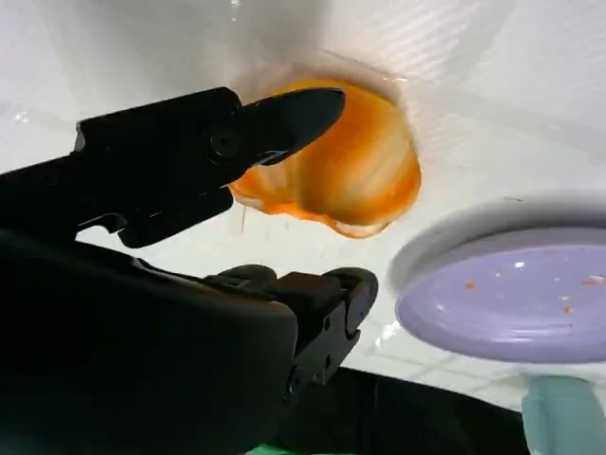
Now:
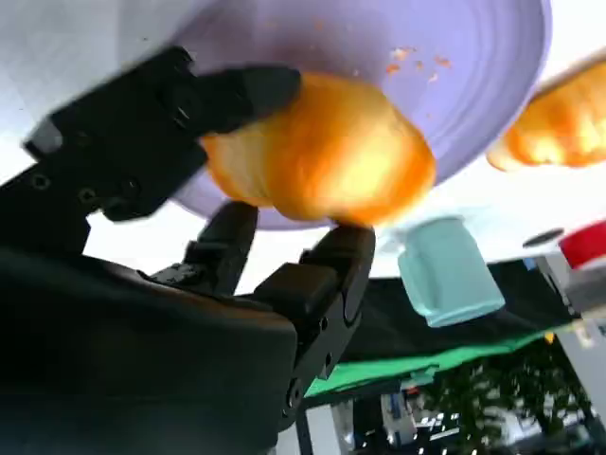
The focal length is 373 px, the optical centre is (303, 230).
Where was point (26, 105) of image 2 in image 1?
[345, 238]
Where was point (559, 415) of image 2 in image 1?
out of view
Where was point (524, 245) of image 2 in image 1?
out of view
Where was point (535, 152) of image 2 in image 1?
out of view
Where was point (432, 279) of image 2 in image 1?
[552, 430]
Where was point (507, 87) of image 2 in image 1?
out of view
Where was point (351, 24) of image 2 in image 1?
[569, 254]
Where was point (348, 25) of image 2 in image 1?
[567, 254]
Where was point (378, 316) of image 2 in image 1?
[461, 435]
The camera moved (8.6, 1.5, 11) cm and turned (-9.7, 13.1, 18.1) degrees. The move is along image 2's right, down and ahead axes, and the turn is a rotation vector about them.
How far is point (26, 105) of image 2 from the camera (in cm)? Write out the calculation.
Same point in image 1: (345, 238)
Lens distortion: small
Without the rotation = (345, 238) rotated by (9.7, -13.1, -18.1) degrees = (251, 175)
Disparity in x = 251 − 26 = 225 px
Pixels from centre = 251 − 303 = -52 px
Depth = (focal length × move right − pixels from centre × move ahead) / disparity = (373 × 8.6 − (-52) × 11) / 225 = (3207.8 − (-572)) / 225 = 3779.8 / 225 = 16.8 cm
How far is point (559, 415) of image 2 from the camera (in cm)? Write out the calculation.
Same point in image 1: out of view, so can't triangulate
Depth ≈ 340.8 cm
